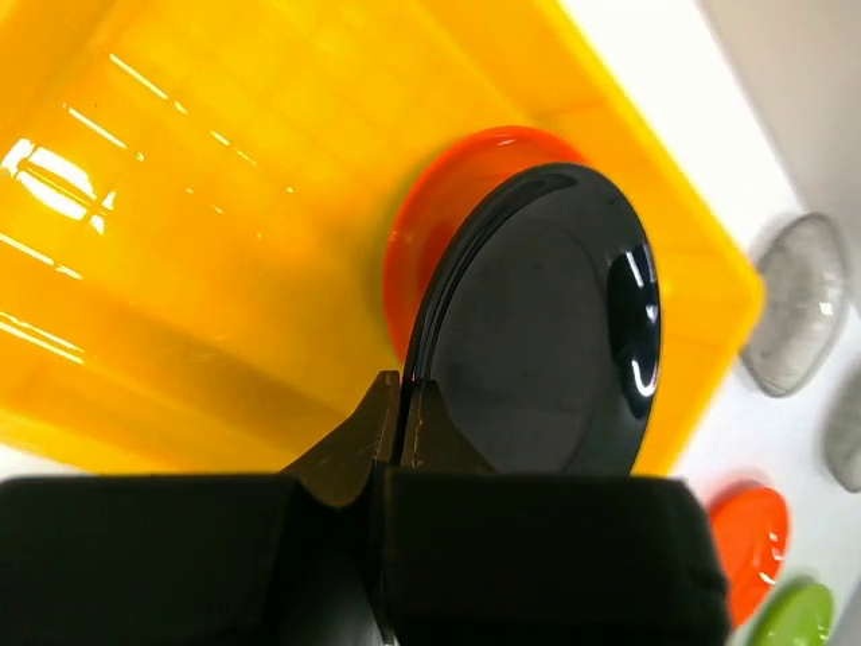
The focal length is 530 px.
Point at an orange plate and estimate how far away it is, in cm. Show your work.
Location: (486, 158)
Opposite edges: (384, 297), (536, 128)
Span in pixels = √((536 - 384)² + (297 - 128)²) = 227 px
Physical span ≈ 11.4 cm
Depth = focal length × physical span / span in pixels = 530 × 11.4 / 227 = 26.6 cm
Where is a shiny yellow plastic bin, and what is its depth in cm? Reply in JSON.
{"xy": [213, 160], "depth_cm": 21.9}
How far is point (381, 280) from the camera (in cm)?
26.6
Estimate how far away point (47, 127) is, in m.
0.189
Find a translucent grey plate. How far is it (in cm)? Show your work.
Location: (802, 268)
Opposite edges: (783, 396), (814, 214)
Span in pixels = √((814 - 783)² + (396 - 214)²) = 185 px
Physical span ≈ 16.4 cm
Depth = focal length × physical span / span in pixels = 530 × 16.4 / 185 = 47.0 cm
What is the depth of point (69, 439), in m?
0.167
